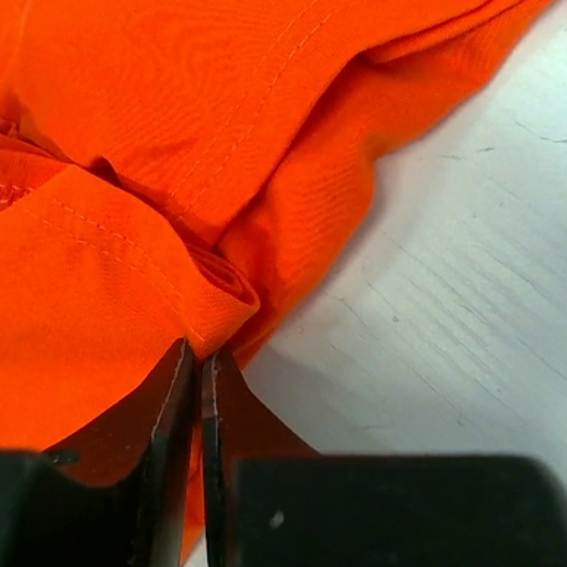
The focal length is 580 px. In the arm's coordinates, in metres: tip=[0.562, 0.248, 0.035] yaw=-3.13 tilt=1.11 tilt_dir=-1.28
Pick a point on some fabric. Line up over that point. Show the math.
Fabric: at (125, 134)
Going straight down, the gripper lands at: (218, 354)
Error right in the image ≈ -0.011 m
Error up in the image ≈ 0.055 m
Image right, in the arm's axes = (cos(yaw), sin(yaw)) = (cos(-3.13), sin(-3.13)) = (-1.000, -0.012)
Image up, in the arm's axes = (-sin(yaw), cos(yaw)) = (0.012, -1.000)
Move = error right × image right + error up × image up = -0.011 × (-1.000, -0.012) + 0.055 × (0.012, -1.000) = (0.012, -0.055) m
New position = tip + move = (0.562, 0.248) + (0.012, -0.055) = (0.574, 0.193) m
Length of the move = √(0.012² + (-0.055)²) = 0.056 m
Lined up before moving (within 0.02 m)? 0.056 ≥ 0.02, so no
